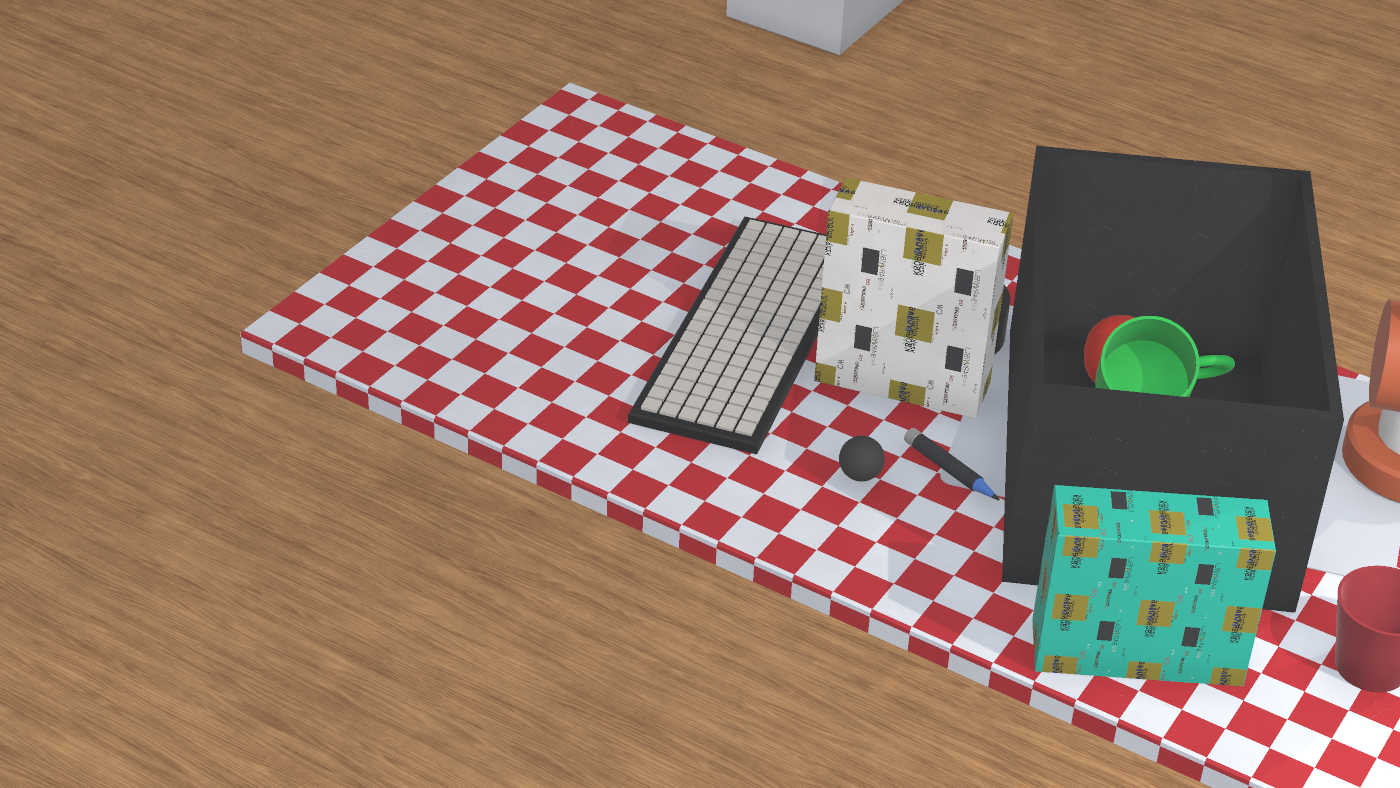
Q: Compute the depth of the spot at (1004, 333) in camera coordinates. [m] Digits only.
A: 2.51
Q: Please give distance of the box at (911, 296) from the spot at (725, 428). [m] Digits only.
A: 0.22
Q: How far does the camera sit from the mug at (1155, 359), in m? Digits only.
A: 2.40
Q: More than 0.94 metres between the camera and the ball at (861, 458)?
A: yes
